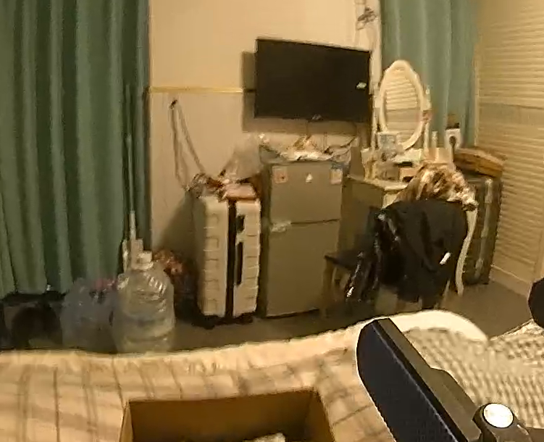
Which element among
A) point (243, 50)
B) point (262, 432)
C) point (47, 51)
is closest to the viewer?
point (262, 432)

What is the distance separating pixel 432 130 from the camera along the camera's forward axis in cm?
279.3

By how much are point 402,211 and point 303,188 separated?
689 mm

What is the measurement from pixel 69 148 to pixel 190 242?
2.769 ft

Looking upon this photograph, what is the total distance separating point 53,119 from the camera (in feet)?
6.759

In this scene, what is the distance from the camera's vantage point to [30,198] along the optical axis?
83.23 inches

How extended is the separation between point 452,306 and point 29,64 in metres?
2.720

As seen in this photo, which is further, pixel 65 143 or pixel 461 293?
pixel 461 293

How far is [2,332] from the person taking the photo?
176.5 cm

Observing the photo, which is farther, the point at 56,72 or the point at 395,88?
the point at 395,88

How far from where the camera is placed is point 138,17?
2.102 m

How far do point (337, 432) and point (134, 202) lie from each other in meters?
2.049

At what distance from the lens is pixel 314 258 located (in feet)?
7.567

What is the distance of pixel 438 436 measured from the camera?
0.080 meters

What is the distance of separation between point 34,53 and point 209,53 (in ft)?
3.125

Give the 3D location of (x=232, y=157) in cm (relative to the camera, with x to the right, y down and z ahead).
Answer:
(-21.6, -34.7, 243.2)

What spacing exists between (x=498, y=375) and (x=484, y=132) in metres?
2.712

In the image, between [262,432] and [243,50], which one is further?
[243,50]

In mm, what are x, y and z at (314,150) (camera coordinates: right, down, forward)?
(244, -387, 2466)

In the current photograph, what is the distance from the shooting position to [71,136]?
2147 mm

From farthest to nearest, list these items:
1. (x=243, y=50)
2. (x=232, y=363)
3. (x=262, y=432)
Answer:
1. (x=243, y=50)
2. (x=232, y=363)
3. (x=262, y=432)

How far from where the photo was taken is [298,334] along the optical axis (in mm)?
2163

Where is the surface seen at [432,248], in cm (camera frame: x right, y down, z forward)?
(59.2, 10.3, 156.4)
